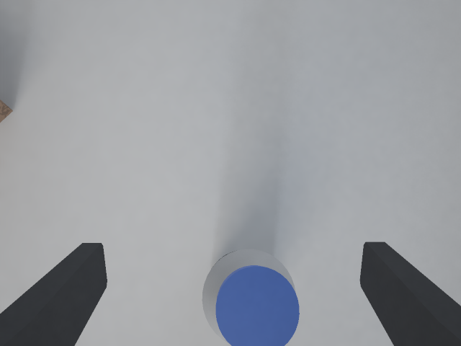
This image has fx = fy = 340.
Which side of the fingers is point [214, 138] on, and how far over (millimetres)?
Close to 14 mm to the left.
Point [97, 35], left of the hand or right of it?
From what I can see, left.
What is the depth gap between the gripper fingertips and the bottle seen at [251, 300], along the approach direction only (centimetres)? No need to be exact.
Around 1 cm to go.
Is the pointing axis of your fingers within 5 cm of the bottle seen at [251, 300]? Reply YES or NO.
YES
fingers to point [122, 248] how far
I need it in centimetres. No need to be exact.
It measures 16 cm.
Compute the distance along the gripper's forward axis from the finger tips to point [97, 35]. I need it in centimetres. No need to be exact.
I'd say 21 cm.
